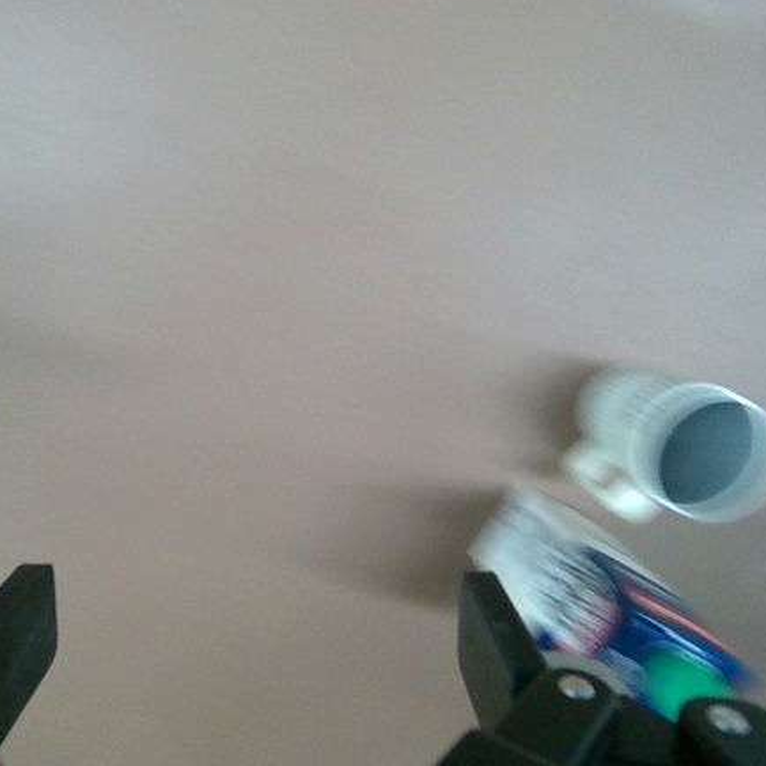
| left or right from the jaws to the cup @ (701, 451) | Right |
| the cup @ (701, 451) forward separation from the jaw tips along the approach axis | 330 mm |
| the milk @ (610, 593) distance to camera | 403 mm |
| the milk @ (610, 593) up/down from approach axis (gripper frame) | 103 mm down |
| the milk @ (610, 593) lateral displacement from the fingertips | 192 mm right |
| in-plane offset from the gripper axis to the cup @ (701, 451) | 300 mm right and 42 mm down |
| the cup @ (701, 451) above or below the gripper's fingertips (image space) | Above |
